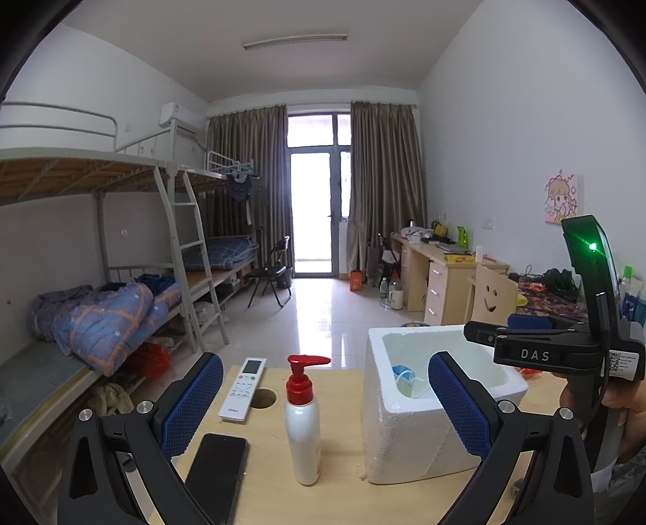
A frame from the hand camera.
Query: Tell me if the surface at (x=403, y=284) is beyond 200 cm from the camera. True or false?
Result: True
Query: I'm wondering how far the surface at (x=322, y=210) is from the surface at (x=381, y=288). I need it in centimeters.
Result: 159.9 cm
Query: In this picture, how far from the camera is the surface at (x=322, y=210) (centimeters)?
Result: 368.4 cm
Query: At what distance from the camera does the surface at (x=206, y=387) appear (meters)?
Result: 0.090 m
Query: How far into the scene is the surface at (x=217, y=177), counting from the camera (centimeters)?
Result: 225.2 cm
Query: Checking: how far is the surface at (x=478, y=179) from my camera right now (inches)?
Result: 72.7 in
